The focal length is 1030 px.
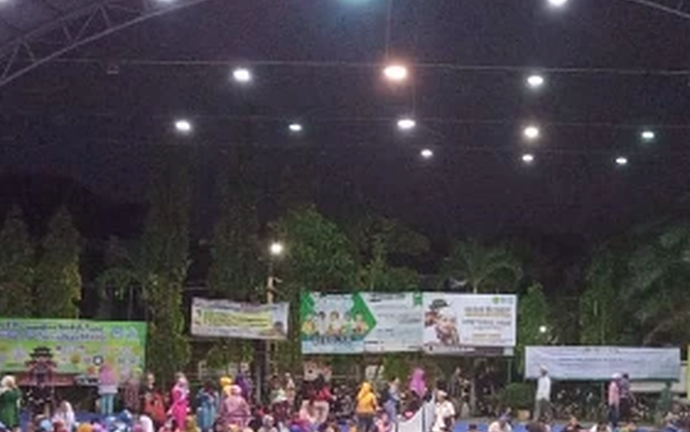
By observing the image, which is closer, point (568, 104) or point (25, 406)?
point (25, 406)

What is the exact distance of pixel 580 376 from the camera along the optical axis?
82.8 feet

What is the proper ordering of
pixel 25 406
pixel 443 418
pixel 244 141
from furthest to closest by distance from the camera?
pixel 244 141, pixel 25 406, pixel 443 418

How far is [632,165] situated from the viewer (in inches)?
1300

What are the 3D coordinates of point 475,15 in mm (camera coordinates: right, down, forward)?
(3384, -5132, 26822)

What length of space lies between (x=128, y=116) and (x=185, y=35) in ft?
9.61

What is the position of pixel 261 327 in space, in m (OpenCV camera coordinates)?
(-2.14, 2.91, 26.74)

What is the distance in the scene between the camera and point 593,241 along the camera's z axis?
32536 mm

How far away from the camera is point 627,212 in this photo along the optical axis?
3356cm

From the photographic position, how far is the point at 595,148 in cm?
3113

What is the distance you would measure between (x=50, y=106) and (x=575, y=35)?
1534 cm

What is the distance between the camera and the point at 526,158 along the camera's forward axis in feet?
104

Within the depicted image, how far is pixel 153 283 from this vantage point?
27996 mm

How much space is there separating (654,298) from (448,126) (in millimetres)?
8235

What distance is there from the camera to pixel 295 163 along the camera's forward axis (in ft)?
96.2

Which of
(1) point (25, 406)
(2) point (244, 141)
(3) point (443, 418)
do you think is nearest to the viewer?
(3) point (443, 418)

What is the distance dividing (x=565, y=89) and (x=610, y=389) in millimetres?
9712

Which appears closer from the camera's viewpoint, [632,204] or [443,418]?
[443,418]

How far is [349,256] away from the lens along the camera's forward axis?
27.9m

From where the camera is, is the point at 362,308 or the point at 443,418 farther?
the point at 362,308

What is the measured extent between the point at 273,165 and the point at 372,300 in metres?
5.38

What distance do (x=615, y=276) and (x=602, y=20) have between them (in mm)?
6906

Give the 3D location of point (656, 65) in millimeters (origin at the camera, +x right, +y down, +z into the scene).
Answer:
(8717, -4223, 28470)
